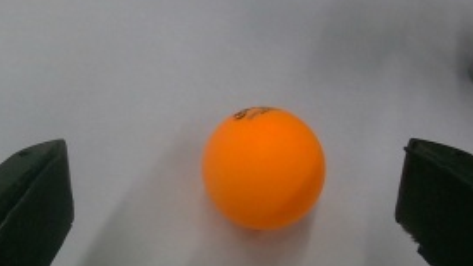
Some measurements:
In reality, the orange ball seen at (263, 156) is 38 mm wide.
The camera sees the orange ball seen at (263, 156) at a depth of 109 mm.
